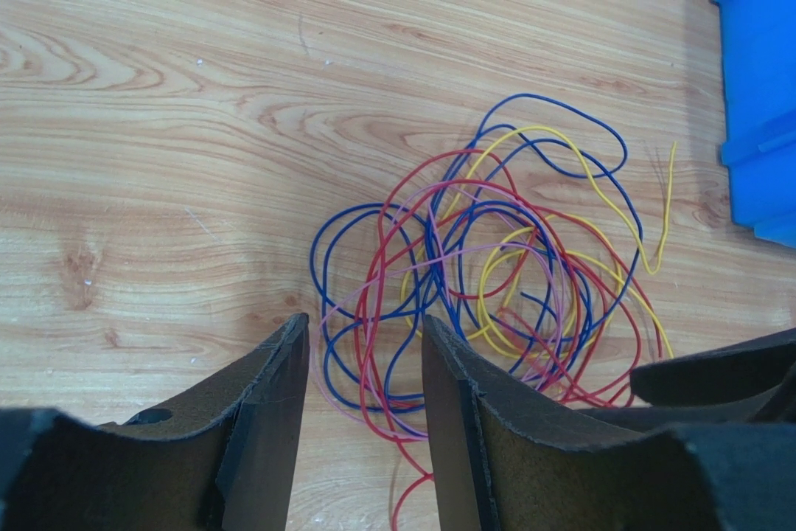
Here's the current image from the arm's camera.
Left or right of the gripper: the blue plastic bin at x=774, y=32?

The blue plastic bin at x=774, y=32? right.

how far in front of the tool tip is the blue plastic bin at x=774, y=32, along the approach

That'd be 24.9 centimeters.

